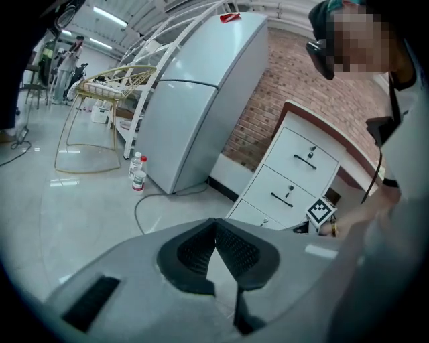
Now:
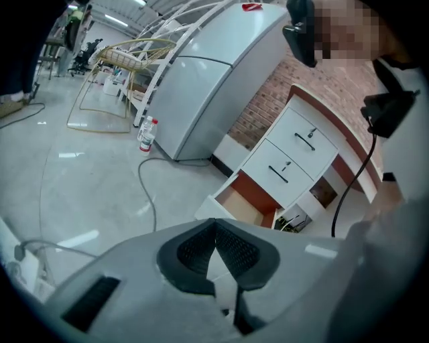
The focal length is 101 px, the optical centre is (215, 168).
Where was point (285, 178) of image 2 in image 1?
[289, 203]
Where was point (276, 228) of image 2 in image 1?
hidden
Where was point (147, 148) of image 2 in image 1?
[140, 187]
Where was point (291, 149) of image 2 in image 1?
[292, 172]
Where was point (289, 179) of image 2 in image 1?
[294, 203]
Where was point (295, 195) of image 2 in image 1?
[301, 217]
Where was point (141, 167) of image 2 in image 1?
[137, 209]
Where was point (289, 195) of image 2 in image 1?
[295, 218]
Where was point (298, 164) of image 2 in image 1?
[301, 186]
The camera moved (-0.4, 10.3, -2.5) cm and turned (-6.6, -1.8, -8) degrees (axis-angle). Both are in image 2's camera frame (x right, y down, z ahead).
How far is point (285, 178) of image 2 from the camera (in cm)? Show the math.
Same point in image 1: (289, 203)
Lens distortion: too large to triangulate
Depth by eye ≈ 39.6 cm
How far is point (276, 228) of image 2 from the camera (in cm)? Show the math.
Same point in image 1: hidden, so can't triangulate
Depth by eye ≈ 75.4 cm
